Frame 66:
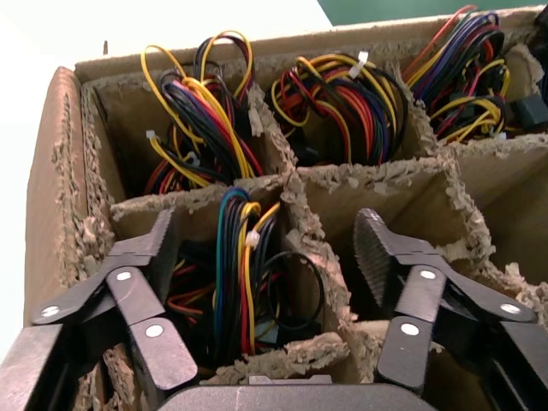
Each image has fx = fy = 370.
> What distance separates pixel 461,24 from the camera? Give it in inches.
9.4
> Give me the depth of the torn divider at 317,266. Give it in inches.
6.8
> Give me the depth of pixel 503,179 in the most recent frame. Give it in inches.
10.5
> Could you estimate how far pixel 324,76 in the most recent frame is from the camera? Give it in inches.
8.2
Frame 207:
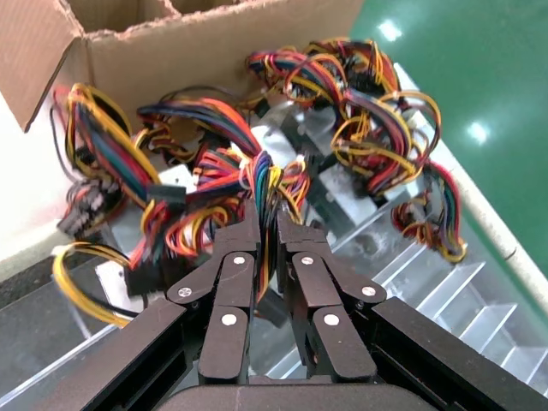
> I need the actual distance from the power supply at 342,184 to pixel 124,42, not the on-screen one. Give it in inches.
9.3
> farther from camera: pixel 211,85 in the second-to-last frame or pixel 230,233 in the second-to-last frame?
pixel 211,85 in the second-to-last frame
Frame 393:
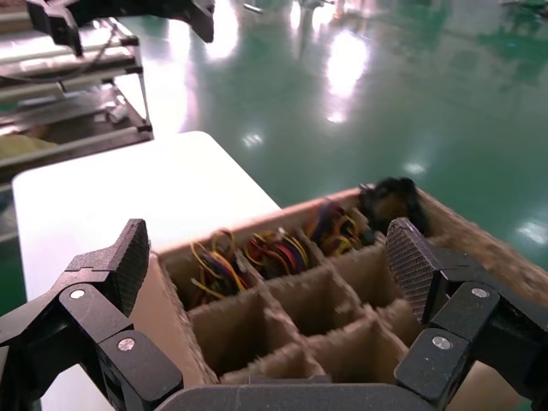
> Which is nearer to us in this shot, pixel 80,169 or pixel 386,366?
pixel 386,366
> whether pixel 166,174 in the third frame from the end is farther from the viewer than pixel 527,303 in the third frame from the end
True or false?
true
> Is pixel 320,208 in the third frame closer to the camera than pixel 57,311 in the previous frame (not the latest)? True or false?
false
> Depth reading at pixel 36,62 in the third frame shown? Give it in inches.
53.7
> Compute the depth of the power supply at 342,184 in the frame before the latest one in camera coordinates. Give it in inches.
14.8
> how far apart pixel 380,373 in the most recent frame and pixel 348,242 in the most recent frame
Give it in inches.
6.3
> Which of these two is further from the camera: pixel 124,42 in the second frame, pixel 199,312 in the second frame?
pixel 124,42 in the second frame
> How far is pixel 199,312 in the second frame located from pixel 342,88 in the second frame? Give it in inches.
12.1
